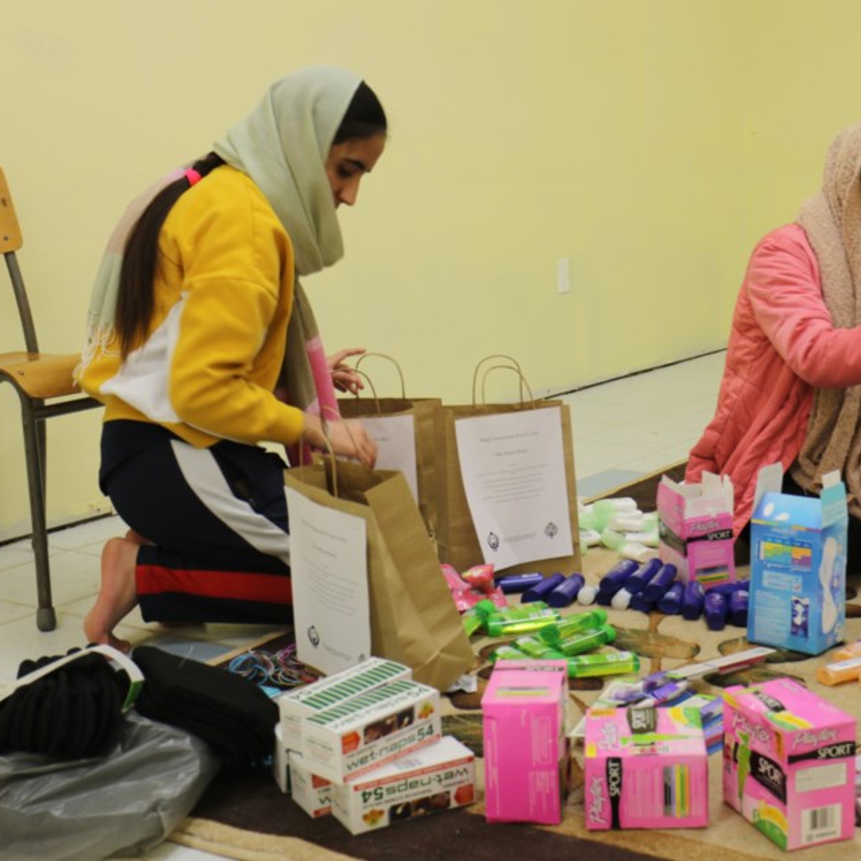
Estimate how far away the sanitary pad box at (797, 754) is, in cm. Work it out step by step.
Endpoints: (787, 677), (787, 850)
Physical size ~ 20.1 cm
Apparent size = 850 - 677 = 173 px
Focal length ~ 1180 px
Depth = focal length * physical size / apparent size = 1180 * 20.1 / 173 = 137.1 cm
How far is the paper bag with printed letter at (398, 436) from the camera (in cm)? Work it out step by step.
Endpoints: (365, 352), (438, 543)
Physical size ~ 40.5 cm
Apparent size = sqrt((438 - 365)**2 + (543 - 352)**2) = 204 px
Depth = focal length * physical size / apparent size = 1180 * 40.5 / 204 = 234.3 cm
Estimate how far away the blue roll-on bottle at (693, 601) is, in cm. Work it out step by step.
Endpoints: (694, 581), (689, 620)
Physical size ~ 7.1 cm
Apparent size = sqrt((694 - 689)**2 + (620 - 581)**2) = 39 px
Depth = focal length * physical size / apparent size = 1180 * 7.1 / 39 = 214.8 cm
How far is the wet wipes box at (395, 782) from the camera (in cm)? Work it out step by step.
Endpoints: (330, 804), (475, 766)
Physical size ~ 18.7 cm
Apparent size = sqrt((475 - 330)**2 + (804 - 766)**2) = 150 px
Depth = focal length * physical size / apparent size = 1180 * 18.7 / 150 = 147.1 cm
